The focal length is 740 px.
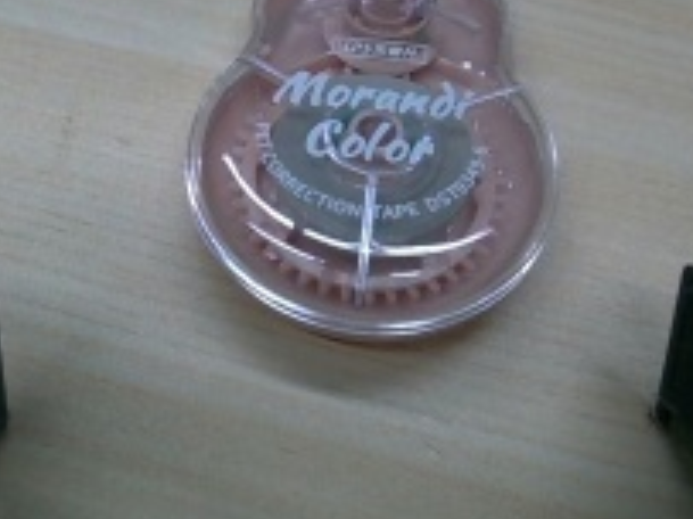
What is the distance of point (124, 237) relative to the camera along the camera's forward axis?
0.112 meters

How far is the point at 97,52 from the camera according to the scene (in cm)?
12.8

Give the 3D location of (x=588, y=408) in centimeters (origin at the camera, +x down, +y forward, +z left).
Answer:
(2.1, 10.8, -3.3)

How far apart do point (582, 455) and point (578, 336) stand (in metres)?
0.017

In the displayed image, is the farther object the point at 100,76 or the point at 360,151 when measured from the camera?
the point at 100,76

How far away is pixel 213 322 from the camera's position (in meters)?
0.108

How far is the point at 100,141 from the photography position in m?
0.119

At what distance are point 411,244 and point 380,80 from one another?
0.98 inches

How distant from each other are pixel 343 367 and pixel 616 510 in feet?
0.132

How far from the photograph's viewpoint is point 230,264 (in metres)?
0.101

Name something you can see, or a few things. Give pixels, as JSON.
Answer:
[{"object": "clear pink correction-tape dispenser", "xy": [370, 151]}]

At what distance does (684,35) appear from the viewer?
14.2 cm

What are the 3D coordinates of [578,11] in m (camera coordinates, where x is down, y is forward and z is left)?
(-0.046, 0.143, -0.043)

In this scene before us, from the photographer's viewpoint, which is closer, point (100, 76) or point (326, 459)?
point (326, 459)

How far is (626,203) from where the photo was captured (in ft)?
0.408

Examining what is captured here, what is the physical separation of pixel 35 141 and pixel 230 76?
3.5 cm

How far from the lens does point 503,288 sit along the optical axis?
0.103 meters
